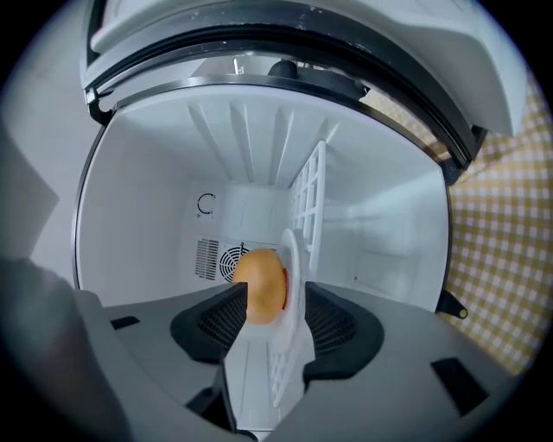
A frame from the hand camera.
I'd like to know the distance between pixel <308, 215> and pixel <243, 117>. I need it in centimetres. 11.6 cm
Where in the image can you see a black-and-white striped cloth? not visible
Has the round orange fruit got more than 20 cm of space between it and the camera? nope
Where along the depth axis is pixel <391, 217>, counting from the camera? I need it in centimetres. 18.6 cm
